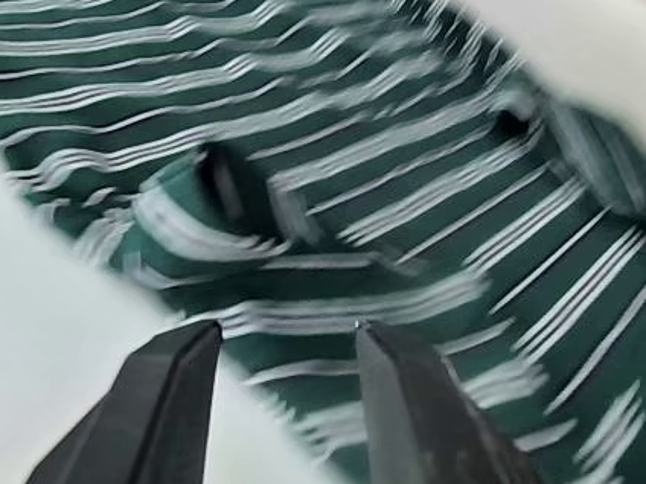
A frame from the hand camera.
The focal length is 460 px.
Q1. Tell me the distance from the viewpoint to the spot at pixel 64,318.
A) 0.134 metres
B) 0.266 metres
A1. A

Q2. In terms of distance from the camera, does the spot at pixel 108,171 exceed the spot at pixel 497,436?
A) Yes
B) No
A2. A

Q3. 0.1 metres: is the spot at pixel 200,347 farther than that from the camera?
A) Yes
B) No
A3. B

Q4. the depth at the spot at pixel 72,439?
A) 0.009 metres
B) 0.056 metres
C) 0.016 metres
D) 0.030 metres
A4. B

Q5. Report the depth value at the spot at pixel 596,440.
A) 0.167 metres
B) 0.096 metres
A5. A

Q6. How far into the scene is the spot at pixel 348,154, counting from the camera?
A) 0.468 metres
B) 0.057 metres
C) 0.115 metres
D) 0.232 metres
A6. D

Q7. Checking: how far is the spot at pixel 200,347 from the spot at pixel 72,439?
A) 0.119 metres
B) 0.055 metres
C) 0.012 metres
D) 0.025 metres
A7. D

